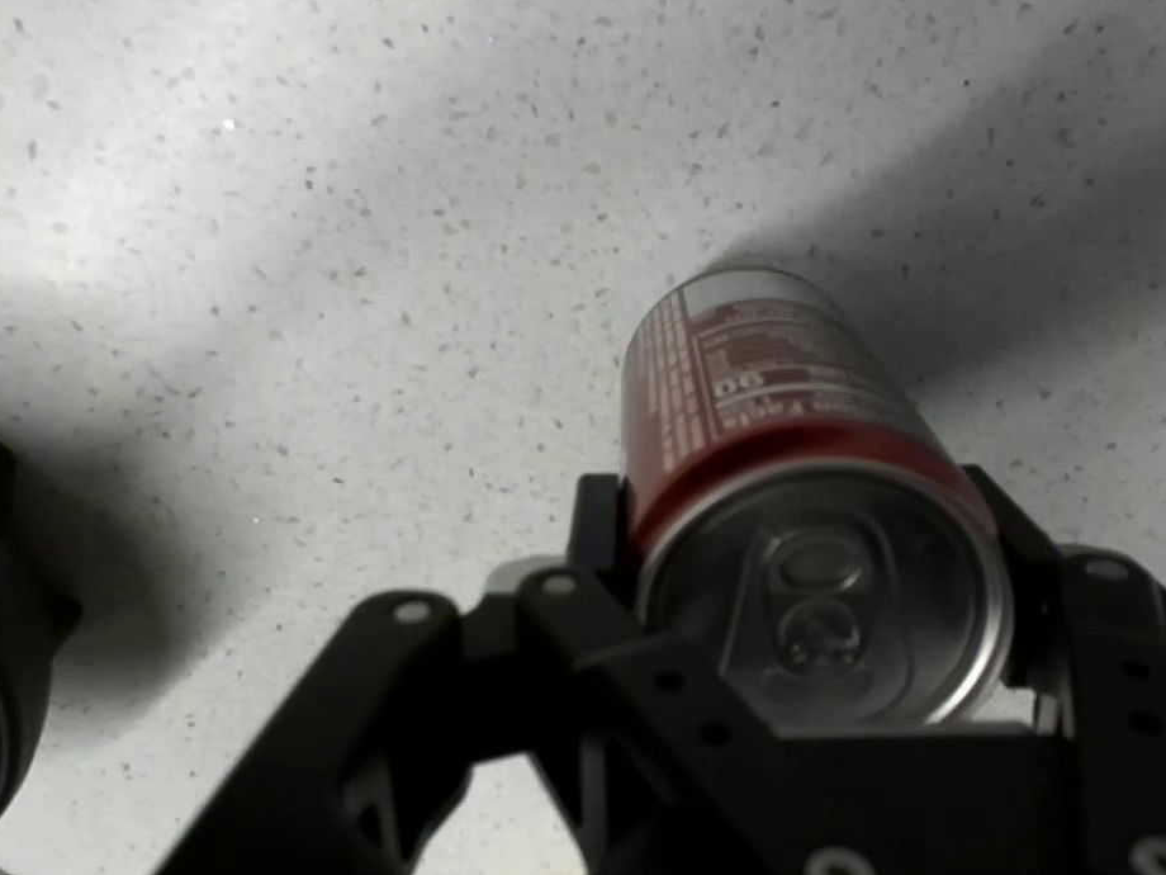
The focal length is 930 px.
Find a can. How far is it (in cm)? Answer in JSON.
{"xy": [811, 529], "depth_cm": 13.0}
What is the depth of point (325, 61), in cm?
20.3
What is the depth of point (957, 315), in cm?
22.6
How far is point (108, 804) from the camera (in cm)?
30.3
